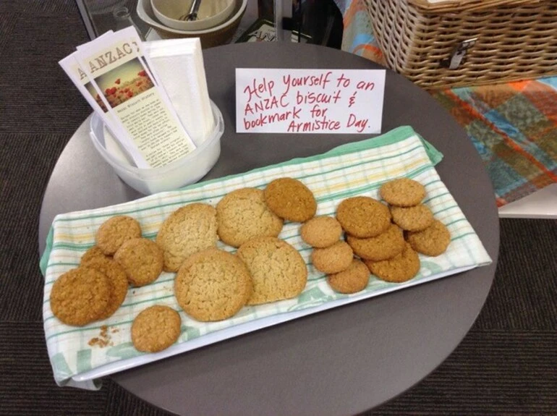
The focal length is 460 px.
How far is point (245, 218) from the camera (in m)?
0.74
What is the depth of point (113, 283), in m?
0.67
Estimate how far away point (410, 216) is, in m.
0.73
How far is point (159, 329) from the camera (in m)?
0.64
